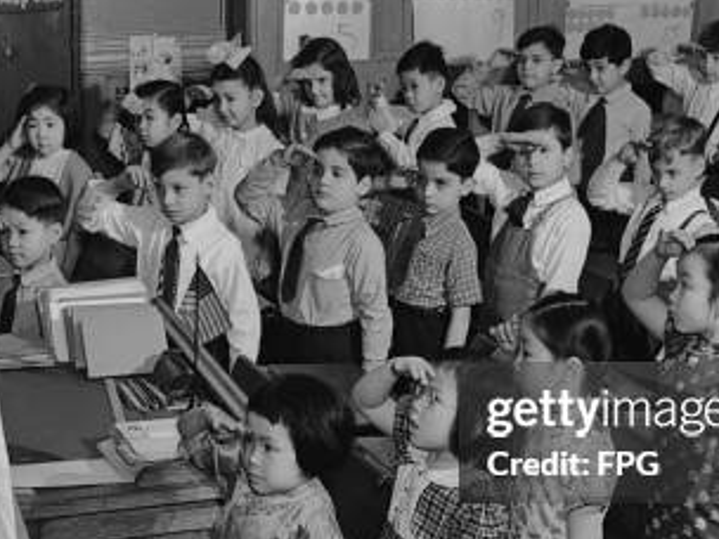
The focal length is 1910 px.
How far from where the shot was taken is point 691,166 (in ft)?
23.5

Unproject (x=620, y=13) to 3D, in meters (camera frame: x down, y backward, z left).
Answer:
(-1.50, -11.23, -1.53)

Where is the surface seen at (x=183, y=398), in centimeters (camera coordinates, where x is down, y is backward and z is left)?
(36, -535, 49)

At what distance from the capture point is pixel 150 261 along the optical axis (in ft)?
22.7

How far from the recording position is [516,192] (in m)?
7.81

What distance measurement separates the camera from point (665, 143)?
7197mm

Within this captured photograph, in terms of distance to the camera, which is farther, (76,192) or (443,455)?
(76,192)

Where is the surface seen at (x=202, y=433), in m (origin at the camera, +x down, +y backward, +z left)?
(0.44, -5.06, 0.42)

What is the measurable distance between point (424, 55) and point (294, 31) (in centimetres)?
117

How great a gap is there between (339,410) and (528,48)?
579cm

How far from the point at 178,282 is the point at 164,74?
11.1 feet

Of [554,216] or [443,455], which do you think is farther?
[554,216]

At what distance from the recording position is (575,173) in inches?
386

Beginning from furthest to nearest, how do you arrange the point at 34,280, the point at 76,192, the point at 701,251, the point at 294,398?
the point at 76,192 > the point at 34,280 > the point at 701,251 > the point at 294,398

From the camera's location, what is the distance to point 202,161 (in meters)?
6.63

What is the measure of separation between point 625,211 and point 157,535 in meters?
4.57

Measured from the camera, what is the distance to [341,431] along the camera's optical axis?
4507mm

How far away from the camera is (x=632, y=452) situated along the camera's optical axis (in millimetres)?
6091

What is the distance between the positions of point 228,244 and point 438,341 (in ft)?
3.52

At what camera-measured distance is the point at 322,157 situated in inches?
275

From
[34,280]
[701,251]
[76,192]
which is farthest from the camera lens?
[76,192]

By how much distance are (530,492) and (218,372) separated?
115 cm

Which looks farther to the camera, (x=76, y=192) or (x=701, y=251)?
(x=76, y=192)
